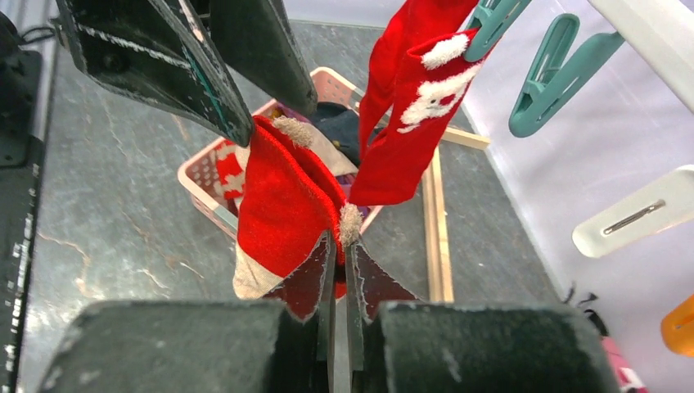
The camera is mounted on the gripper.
Measured in 3D, the distance from point (144,193) to point (64,79) is 0.225 m.
Out of point (123,55) and point (189,173), closest to the camera is point (123,55).
Taking point (288,256) as the reference, point (27,148) is farther away by 0.272 m.
Seen from the camera, of point (144,193) and point (300,205) the further one is point (144,193).
The distance between the lens and point (64,79) is 0.507 m.
The direct distance between point (288,256) and point (189,173) works out to 0.298 m.
The real-world distance between point (123,55) and point (27,148) is approximately 0.412 m.
